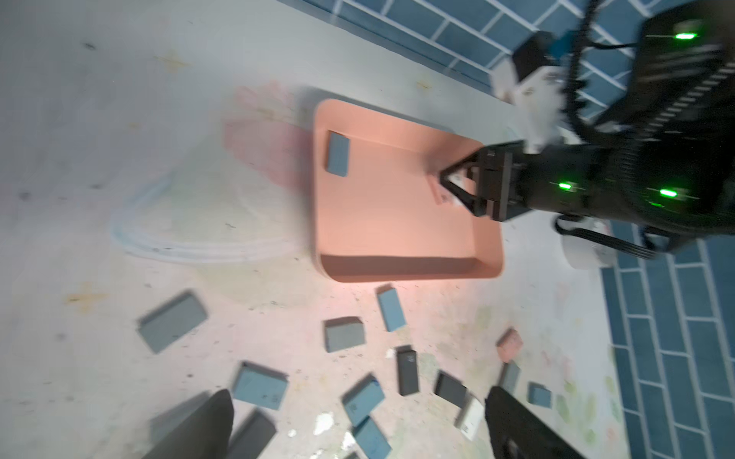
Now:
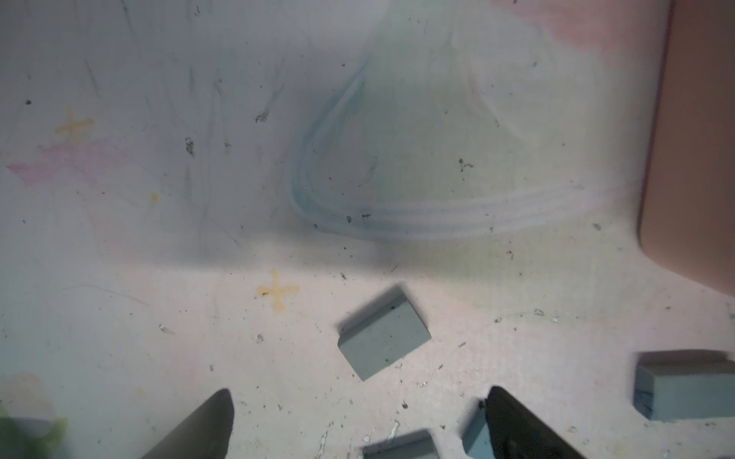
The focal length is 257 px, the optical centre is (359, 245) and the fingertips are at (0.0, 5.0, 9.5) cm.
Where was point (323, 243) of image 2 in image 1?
[134, 264]
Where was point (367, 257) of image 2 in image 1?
[167, 273]
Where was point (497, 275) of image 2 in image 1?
[249, 283]
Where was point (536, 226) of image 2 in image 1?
[268, 258]
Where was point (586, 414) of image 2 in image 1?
[304, 360]
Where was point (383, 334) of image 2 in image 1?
[173, 319]
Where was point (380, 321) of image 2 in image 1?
[171, 310]
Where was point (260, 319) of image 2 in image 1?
[65, 320]
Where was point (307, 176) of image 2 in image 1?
[127, 224]
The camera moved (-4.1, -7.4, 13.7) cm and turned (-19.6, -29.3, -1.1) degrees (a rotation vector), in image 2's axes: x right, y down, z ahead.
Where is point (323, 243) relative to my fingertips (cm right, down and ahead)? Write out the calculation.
Match in image 1: (134, 264)
Lens distortion: small
With the camera's turn undone = (134, 264) rotated by (19.6, 29.3, 1.1) degrees = (302, 176)
Disparity in y = 176 - 243 = -67 px
Pixels from centre = 176 - 245 = -69 px
Depth = (focal length · move down - pixels from centre · move ahead) / disparity = (257 · (-7.4) - (-69) · 13.7) / (-67) = (-1901.8 - (-945.3)) / (-67) = -956.5 / (-67) = 14.3 cm
Right of the camera = (x - centre x) · depth / focal length = (323 - 359) · 14.3 / 257 = -2.0 cm
Down from the camera = (y - centre y) · depth / focal length = (243 - 245) · 14.3 / 257 = -0.1 cm
Offset = (right, down, depth) - fingertips = (-2.0, -0.1, 14.3) - (0.0, 5.0, 9.5) = (-2.0, -5.1, 4.8) cm
Between the fingers? no
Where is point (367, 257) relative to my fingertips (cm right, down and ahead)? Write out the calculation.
Match in image 1: (167, 273)
Lens distortion: small
With the camera's turn undone = (167, 273) rotated by (19.6, 29.3, 1.1) degrees = (325, 183)
Disparity in y = 183 - 257 = -74 px
Pixels from centre = 183 - 245 = -62 px
Depth = (focal length · move down - pixels from centre · move ahead) / disparity = (257 · (-7.4) - (-62) · 13.7) / (-74) = (-1901.8 - (-849.4)) / (-74) = -1052.4 / (-74) = 14.2 cm
Right of the camera = (x - centre x) · depth / focal length = (367 - 359) · 14.2 / 257 = 0.4 cm
Down from the camera = (y - centre y) · depth / focal length = (257 - 245) · 14.2 / 257 = 0.7 cm
Offset = (right, down, depth) - fingertips = (0.4, 0.7, 14.2) - (0.0, 5.0, 9.5) = (0.4, -4.3, 4.7) cm
Between the fingers? no
